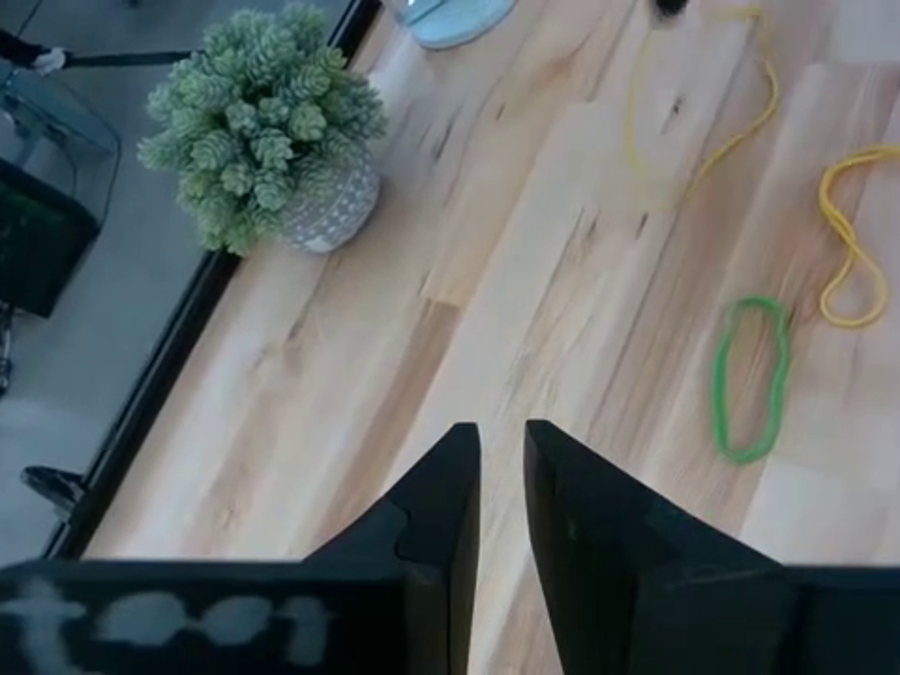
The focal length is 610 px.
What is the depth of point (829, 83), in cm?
30.1
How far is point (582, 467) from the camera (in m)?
0.085
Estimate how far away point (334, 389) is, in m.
0.389
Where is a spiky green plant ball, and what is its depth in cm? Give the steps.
Location: (265, 111)
Opposite edges: (180, 175), (343, 57)
Span in the image = sqrt((343 - 180)**2 + (175 - 57)**2) = 201 px
Actual span ~ 11.8 cm
Depth = focal length * actual span / span in the image = 610 * 11.8 / 201 = 35.8 cm
